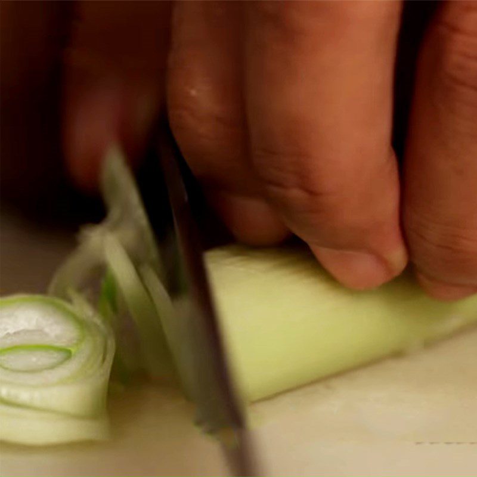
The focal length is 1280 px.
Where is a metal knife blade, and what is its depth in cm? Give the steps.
Pixel: (204, 324)
Edge pixels: (163, 124), (237, 474)
Size in pixels = sqrt((237 - 163)**2 + (474 - 124)**2) = 358 px
Actual size ~ 4.4 cm
Depth = focal length * actual size / size in pixels = 1280 * 4.4 / 358 = 15.7 cm
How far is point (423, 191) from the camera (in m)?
0.17
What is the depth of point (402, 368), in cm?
18.6
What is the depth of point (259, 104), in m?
0.16
